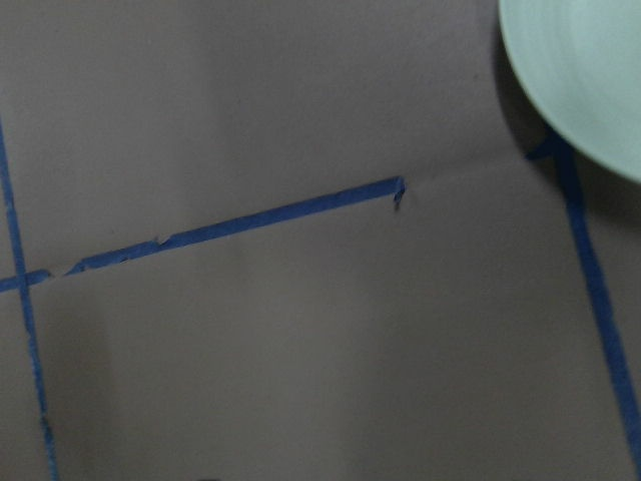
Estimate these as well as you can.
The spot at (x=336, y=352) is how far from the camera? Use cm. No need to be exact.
30 cm

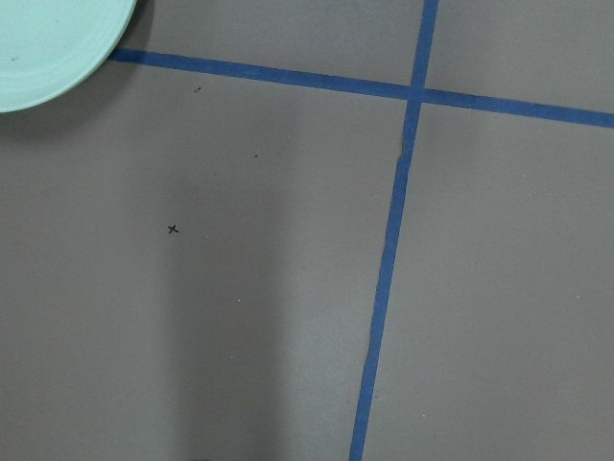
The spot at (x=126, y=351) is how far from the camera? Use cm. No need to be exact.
35 cm

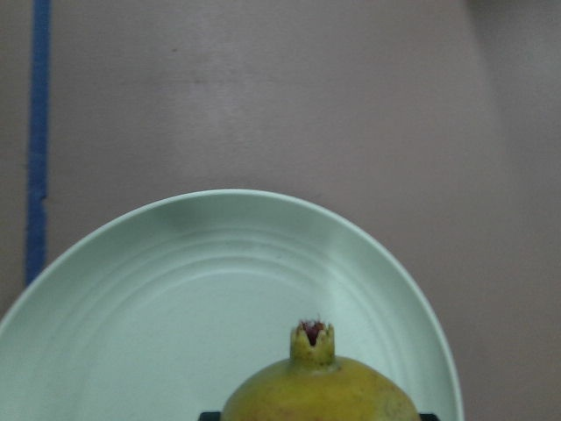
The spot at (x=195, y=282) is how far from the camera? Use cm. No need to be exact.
21 cm

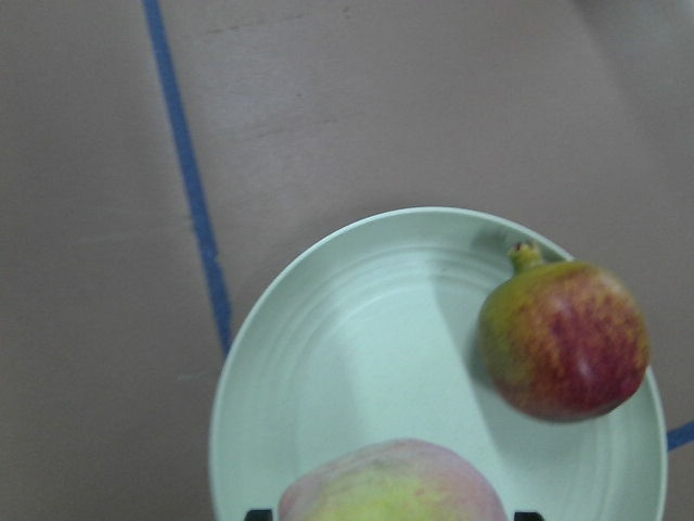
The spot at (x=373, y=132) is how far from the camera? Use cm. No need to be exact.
32 cm

